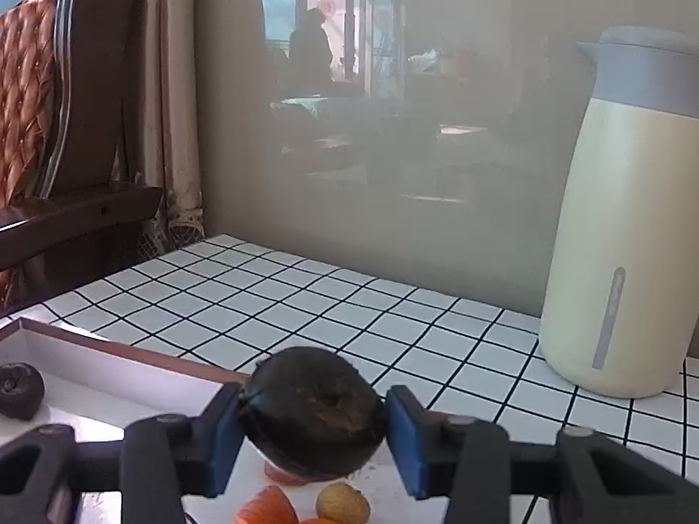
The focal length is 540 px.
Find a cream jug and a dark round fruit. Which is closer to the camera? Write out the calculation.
Cream jug: pixel (644, 219), depth: about 31.1 cm
Dark round fruit: pixel (316, 414), depth: about 12.6 cm
Compare the depths: 12.6 < 31.1
Closer: dark round fruit
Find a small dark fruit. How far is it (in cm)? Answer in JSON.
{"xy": [15, 389], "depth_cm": 31.4}
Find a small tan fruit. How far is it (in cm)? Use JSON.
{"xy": [343, 504], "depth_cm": 24.3}
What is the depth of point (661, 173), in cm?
29.9
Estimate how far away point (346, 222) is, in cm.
61.6
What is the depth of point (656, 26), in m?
0.366
